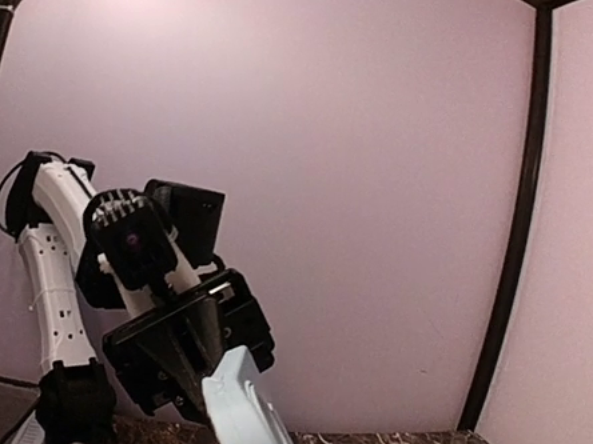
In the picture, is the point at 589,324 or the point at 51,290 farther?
the point at 589,324

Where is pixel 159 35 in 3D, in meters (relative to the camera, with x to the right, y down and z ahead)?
(-0.214, -0.299, 0.665)

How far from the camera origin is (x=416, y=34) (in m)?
0.792

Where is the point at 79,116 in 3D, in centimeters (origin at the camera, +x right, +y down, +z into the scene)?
(-33.4, -16.7, 64.3)

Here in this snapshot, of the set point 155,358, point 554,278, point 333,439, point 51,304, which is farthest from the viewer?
point 554,278

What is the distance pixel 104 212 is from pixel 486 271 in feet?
2.739

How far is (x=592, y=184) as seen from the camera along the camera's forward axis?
2.374 feet

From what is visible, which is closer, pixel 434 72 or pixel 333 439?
pixel 333 439

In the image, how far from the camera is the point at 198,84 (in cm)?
69.1

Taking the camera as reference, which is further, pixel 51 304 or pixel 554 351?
pixel 554 351

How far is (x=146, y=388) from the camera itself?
0.265 m

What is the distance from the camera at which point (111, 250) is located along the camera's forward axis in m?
0.225

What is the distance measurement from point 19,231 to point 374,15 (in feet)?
2.227

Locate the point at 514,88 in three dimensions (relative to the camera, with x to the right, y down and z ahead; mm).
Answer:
(463, -284, 868)

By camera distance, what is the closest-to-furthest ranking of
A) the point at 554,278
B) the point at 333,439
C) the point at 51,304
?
the point at 51,304 < the point at 333,439 < the point at 554,278

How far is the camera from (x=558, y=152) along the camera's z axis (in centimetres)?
82.1

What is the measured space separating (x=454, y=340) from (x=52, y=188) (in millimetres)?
780

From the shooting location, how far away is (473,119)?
843 millimetres

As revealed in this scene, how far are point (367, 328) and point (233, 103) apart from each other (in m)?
0.461

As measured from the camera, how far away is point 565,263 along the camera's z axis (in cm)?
76.0

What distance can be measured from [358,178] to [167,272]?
574 millimetres

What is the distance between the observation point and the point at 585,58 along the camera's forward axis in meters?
0.760

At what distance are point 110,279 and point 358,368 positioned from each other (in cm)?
58.0
